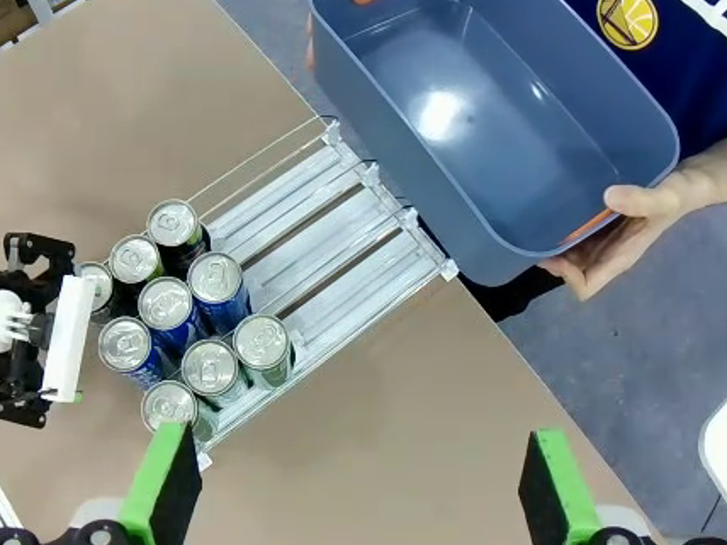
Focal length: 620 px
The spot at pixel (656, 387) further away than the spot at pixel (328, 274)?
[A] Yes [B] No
A
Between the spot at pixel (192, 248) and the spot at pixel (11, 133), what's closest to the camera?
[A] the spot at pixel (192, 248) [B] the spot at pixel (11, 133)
A
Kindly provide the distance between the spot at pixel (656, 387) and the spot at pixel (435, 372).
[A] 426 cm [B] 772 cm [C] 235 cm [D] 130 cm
D
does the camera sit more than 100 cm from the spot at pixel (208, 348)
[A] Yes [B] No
B
